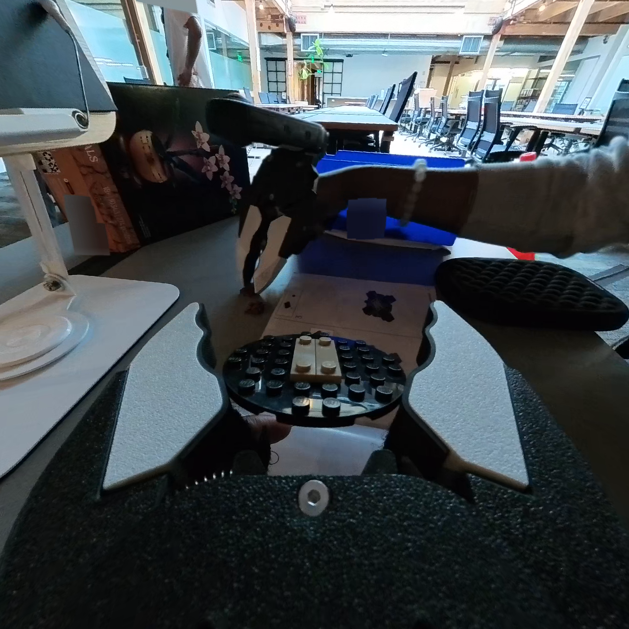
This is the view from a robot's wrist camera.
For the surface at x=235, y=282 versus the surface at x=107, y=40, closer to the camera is the surface at x=235, y=282.
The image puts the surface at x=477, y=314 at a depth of 27.7 cm.
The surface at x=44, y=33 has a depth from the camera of 19.9 cm.
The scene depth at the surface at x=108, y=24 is 350.2 cm.
